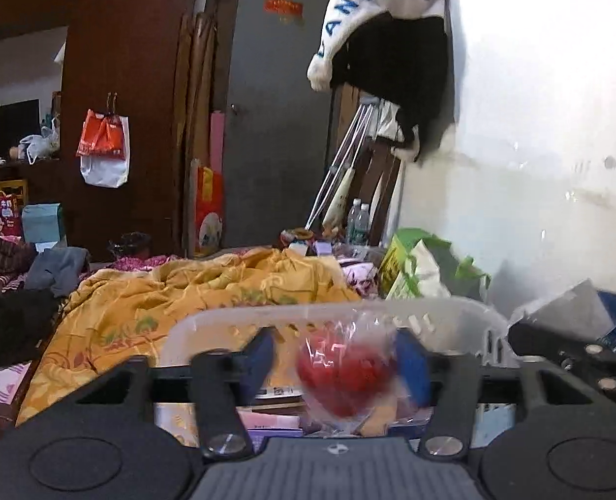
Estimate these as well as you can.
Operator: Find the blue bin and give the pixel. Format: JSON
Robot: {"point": null}
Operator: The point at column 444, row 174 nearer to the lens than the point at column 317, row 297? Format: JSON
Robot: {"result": false}
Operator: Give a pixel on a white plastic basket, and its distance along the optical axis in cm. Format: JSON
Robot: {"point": [216, 321], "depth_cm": 28.9}
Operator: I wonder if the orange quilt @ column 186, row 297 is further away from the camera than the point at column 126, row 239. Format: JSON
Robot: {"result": false}
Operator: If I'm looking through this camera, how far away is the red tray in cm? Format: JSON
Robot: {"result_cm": null}
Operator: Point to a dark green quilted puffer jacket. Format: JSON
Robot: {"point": null}
